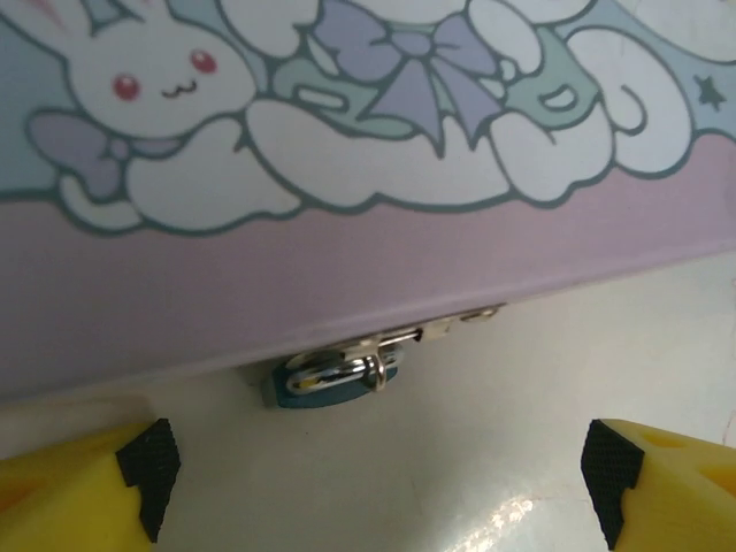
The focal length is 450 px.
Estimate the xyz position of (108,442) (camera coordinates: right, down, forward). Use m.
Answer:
(-0.047, 0.030, 0.081)

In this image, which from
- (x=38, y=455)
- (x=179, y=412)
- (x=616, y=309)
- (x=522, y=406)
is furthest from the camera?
(x=616, y=309)

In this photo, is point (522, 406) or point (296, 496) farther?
point (522, 406)

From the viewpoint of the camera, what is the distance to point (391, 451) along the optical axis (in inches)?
4.39

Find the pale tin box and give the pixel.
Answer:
(345, 265)

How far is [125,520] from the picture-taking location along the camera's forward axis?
0.078 m

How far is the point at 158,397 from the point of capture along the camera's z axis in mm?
97

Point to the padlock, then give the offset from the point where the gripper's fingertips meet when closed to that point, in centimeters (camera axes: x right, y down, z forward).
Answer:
(334, 385), offset (-0.9, -1.0, 0.6)

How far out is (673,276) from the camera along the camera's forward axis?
6.27 inches

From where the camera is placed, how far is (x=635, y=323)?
148mm

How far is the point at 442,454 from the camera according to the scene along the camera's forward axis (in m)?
0.116

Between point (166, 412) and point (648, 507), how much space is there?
9.3 centimetres

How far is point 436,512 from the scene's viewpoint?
0.112 m

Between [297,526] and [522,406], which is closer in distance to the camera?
[297,526]

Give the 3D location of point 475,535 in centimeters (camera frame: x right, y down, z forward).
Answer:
(2.7, 6.6, 11.4)

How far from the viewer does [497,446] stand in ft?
0.398

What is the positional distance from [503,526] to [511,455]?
0.018 m
